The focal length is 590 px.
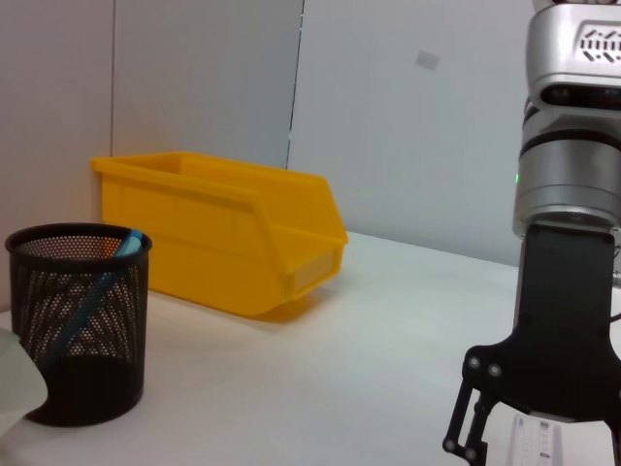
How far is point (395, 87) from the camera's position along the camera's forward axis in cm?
86.4

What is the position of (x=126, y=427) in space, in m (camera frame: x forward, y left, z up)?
(0.358, 0.106, -0.115)

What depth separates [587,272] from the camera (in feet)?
0.914

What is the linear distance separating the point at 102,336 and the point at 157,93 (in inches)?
13.74

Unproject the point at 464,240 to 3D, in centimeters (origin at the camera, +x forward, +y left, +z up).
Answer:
(87.2, -23.6, -0.7)

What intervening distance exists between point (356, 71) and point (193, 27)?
11.76 inches

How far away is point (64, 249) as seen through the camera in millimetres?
391

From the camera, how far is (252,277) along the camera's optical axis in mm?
512

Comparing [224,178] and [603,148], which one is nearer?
[603,148]

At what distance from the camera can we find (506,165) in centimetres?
83.2

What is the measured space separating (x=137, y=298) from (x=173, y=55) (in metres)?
0.364

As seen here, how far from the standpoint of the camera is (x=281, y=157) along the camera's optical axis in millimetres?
931

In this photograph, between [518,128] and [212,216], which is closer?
[212,216]

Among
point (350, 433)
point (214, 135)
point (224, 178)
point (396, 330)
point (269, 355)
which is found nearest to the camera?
point (350, 433)

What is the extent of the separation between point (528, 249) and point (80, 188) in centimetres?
41.2

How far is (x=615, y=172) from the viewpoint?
288 mm

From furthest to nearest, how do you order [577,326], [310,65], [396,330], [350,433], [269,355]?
[310,65]
[396,330]
[269,355]
[350,433]
[577,326]

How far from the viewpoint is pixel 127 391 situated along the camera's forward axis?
370 millimetres

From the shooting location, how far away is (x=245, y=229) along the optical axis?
501 millimetres

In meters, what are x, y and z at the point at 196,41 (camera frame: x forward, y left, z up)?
(0.667, 0.120, 0.218)

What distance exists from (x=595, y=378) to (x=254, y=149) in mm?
641

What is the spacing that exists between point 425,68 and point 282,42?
0.207m

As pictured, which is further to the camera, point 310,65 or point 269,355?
point 310,65
